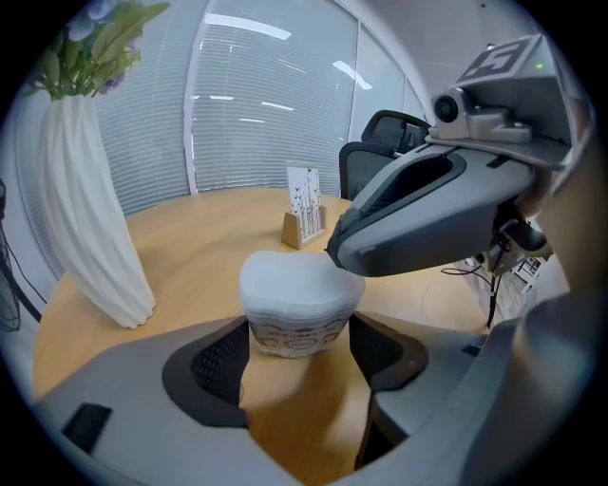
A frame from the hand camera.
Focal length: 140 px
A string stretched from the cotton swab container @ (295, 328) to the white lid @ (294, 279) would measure 0.03 m.
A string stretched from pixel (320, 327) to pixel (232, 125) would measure 0.87 m.
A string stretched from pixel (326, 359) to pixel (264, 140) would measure 0.92 m.
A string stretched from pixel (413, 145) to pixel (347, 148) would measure 0.28 m.
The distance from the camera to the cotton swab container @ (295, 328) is 0.07 m.
